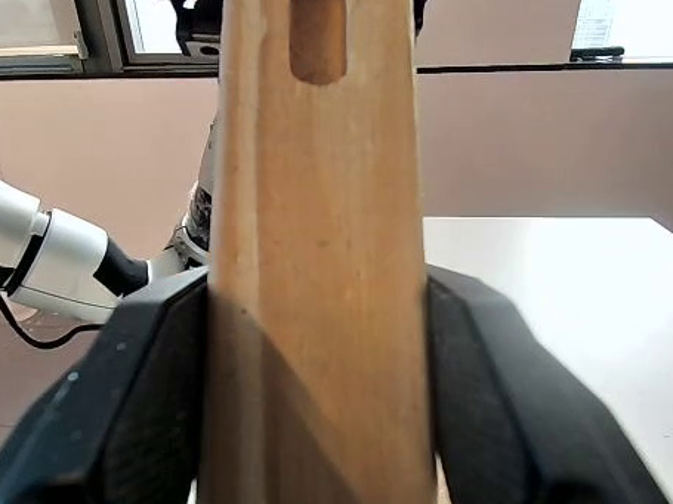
As far as I can tell, the mortise located at (320, 15) is 98 millimetres from the camera.
Measured from the camera, the farther of the surface at (654, 348) and the surface at (345, 201) is the surface at (654, 348).
Weighing the surface at (553, 359) against the surface at (31, 260) for camera distance, the nearer is the surface at (553, 359).
Along the camera's viewing axis, the surface at (238, 485) is 76 millimetres out.
The Euclidean distance from the surface at (31, 260) to the mortise located at (320, 15) measures 317 millimetres.
The Euclidean distance from the surface at (238, 485) to the surface at (271, 419) measures 12 millimetres.
The scene depth at the surface at (157, 421) is 65 millimetres.
